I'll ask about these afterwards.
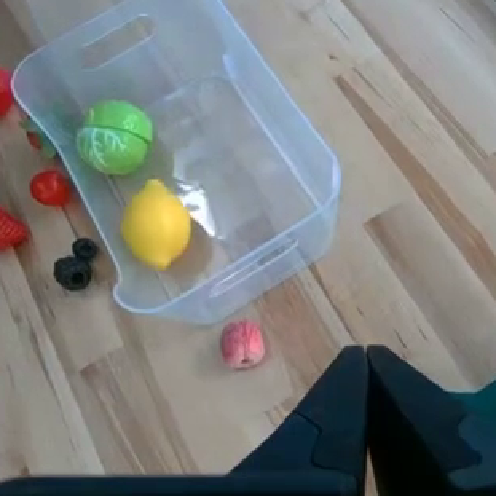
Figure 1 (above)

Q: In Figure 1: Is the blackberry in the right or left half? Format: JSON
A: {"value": "left"}
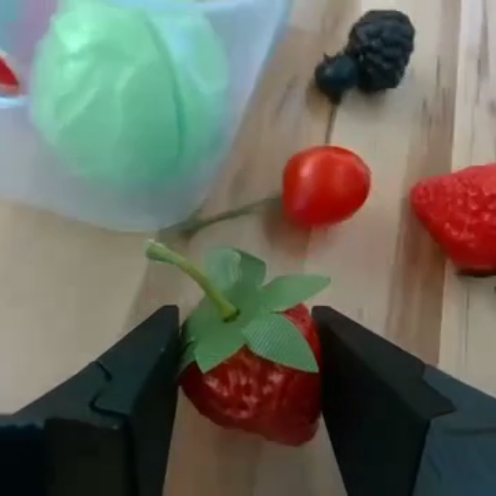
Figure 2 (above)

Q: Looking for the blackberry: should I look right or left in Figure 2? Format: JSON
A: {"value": "right"}
